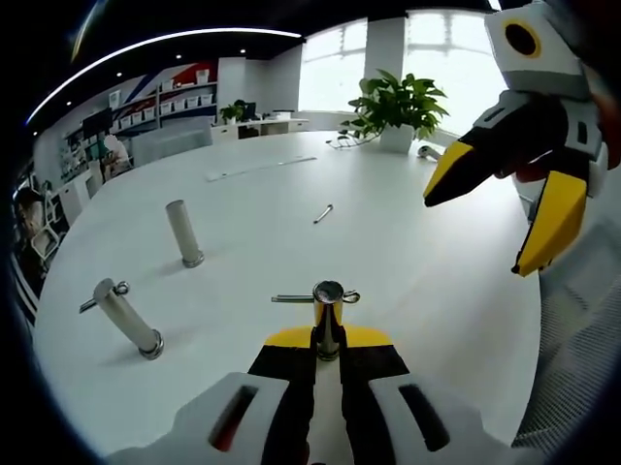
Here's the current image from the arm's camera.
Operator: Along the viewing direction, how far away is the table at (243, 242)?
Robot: 21.3 cm
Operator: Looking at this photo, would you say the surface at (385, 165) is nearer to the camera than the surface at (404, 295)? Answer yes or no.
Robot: no
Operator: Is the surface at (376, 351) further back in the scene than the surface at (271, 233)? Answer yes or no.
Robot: no
